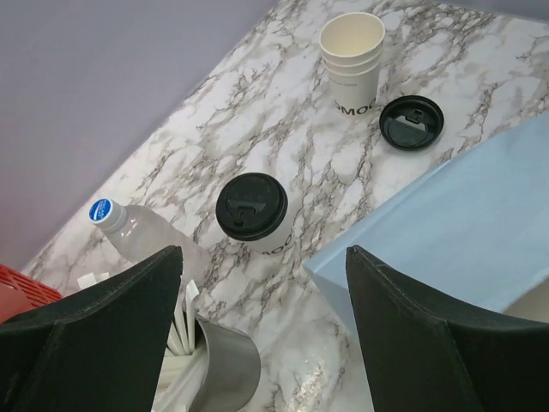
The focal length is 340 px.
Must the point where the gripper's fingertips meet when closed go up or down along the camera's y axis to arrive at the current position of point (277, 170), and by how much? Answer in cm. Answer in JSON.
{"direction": "up", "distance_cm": 8.5}

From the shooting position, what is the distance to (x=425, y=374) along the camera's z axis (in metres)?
0.071

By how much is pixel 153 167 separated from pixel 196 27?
28.5 cm

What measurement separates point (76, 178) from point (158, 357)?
0.590m

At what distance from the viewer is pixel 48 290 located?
20.03 inches

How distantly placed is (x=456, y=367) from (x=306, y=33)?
75.0 centimetres

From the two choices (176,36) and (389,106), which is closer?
(389,106)

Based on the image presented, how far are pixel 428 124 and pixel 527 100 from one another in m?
0.149

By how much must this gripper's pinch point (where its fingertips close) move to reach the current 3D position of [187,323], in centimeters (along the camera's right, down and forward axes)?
(-8.3, 9.4, 18.4)

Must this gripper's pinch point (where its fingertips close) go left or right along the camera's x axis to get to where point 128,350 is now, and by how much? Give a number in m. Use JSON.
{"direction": "left", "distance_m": 0.036}

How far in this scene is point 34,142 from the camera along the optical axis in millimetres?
518

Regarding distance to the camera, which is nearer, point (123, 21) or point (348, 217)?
point (348, 217)

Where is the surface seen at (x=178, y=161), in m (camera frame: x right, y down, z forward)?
(-0.182, -0.090, 0.623)

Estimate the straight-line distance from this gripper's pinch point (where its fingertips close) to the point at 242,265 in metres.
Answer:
0.358

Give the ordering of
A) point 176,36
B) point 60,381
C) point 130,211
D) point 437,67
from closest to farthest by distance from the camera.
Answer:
1. point 60,381
2. point 130,211
3. point 437,67
4. point 176,36

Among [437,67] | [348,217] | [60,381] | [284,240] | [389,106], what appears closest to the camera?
[60,381]

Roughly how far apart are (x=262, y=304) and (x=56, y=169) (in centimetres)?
41.9

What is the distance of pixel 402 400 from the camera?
8.4 centimetres

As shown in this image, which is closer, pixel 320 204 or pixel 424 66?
pixel 320 204

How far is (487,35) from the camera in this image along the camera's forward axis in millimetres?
576

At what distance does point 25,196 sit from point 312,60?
0.565m

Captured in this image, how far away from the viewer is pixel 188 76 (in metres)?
0.683

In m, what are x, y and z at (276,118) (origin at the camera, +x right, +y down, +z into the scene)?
(0.000, -0.168, 0.611)

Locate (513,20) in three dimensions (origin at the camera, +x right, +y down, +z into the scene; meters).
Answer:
(0.410, -0.329, 0.577)

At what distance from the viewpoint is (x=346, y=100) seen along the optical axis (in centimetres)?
52.5

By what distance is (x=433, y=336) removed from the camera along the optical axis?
0.067 meters

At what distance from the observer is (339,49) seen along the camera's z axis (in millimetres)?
483
